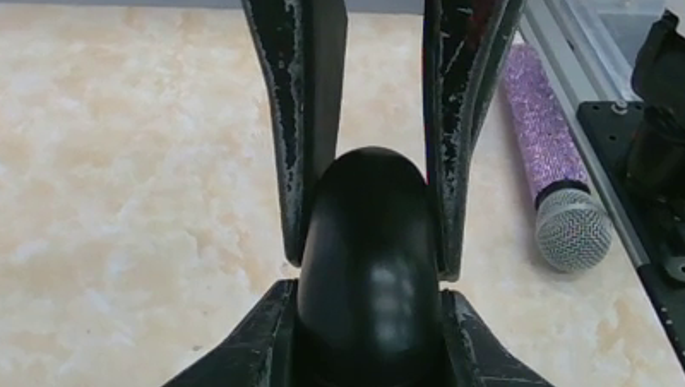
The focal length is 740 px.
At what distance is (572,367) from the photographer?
1.492 ft

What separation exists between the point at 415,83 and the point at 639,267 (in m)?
0.249

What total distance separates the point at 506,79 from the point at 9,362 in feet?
1.425

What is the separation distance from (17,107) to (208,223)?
0.192 metres

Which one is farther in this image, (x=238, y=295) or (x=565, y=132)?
(x=565, y=132)

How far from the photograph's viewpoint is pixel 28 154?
1.779 feet

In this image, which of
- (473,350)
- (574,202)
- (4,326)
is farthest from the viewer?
(574,202)

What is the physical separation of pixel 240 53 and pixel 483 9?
21.64 inches

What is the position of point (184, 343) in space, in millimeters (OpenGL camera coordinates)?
(-94, -89, -442)

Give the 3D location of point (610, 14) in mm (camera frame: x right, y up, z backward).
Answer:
(281, 187, -768)

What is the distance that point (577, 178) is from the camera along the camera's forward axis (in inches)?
20.34

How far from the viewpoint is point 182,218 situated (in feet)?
1.681

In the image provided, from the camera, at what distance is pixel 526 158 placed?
0.555 meters

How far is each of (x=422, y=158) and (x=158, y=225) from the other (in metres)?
0.209

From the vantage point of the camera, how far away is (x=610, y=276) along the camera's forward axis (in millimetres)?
511

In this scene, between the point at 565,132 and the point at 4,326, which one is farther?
the point at 565,132

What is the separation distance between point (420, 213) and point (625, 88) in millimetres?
596

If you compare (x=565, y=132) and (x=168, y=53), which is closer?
(x=565, y=132)

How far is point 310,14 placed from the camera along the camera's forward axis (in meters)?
0.134

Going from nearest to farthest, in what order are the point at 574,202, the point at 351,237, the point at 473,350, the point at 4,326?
the point at 473,350
the point at 351,237
the point at 4,326
the point at 574,202

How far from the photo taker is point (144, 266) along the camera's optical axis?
480 mm

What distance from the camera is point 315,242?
0.129 m

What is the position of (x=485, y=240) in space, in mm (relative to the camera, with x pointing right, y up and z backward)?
(102, -34, -525)
